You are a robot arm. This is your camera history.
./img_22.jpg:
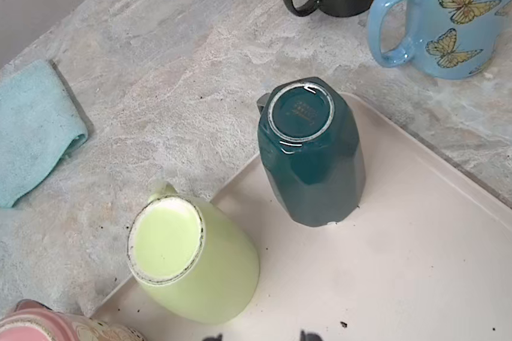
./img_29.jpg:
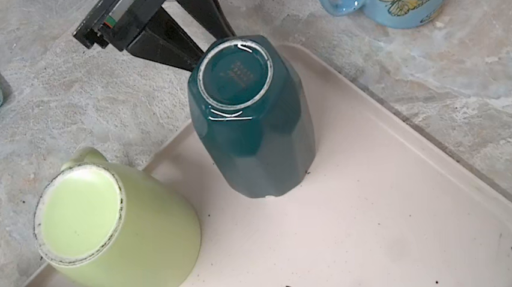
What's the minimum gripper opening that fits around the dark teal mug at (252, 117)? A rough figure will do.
8 centimetres
